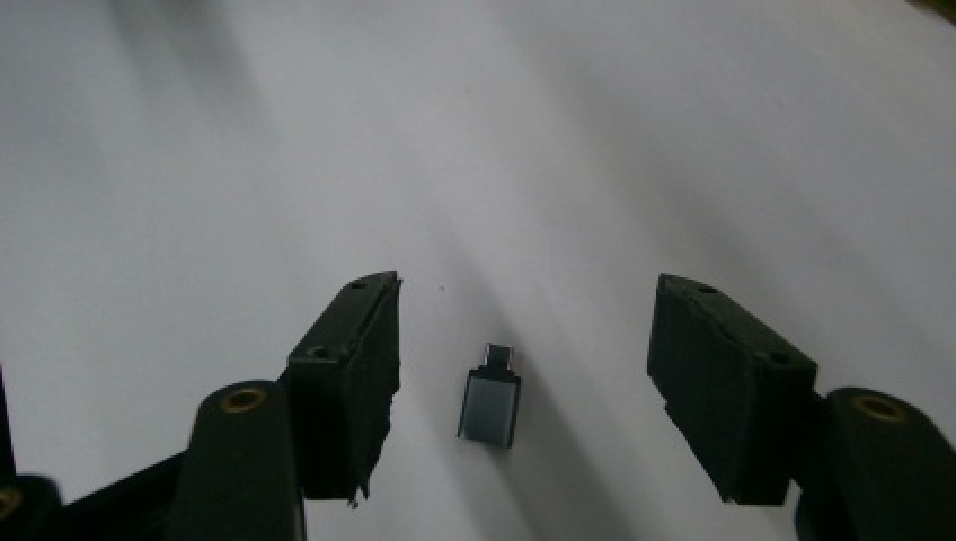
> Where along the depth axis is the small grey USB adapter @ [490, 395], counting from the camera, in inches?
Depth: 5.1 inches.
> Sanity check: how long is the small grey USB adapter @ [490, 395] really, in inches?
1.0 inches, roughly.
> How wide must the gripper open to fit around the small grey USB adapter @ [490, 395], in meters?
0.014 meters
